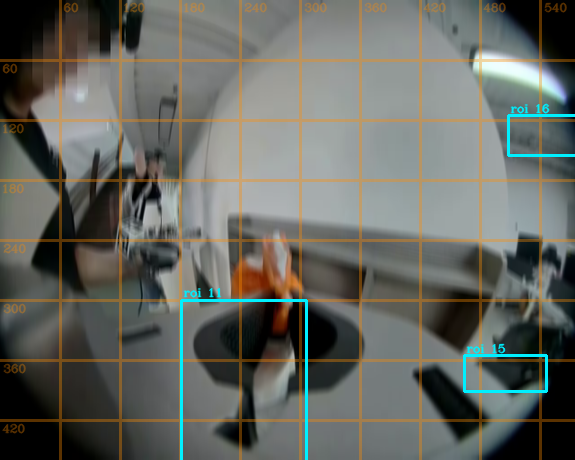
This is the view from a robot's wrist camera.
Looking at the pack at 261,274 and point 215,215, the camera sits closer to the pack at 261,274.
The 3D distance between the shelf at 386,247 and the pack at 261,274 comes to 13 inches.
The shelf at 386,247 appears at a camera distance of 12 inches.
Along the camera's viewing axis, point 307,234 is 18 inches out.
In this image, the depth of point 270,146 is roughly 24 inches.
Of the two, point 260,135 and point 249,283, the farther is point 260,135.
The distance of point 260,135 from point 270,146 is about 6 inches.
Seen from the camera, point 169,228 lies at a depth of 45 inches.
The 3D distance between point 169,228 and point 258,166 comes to 46 inches.
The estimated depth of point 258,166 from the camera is 27 inches.
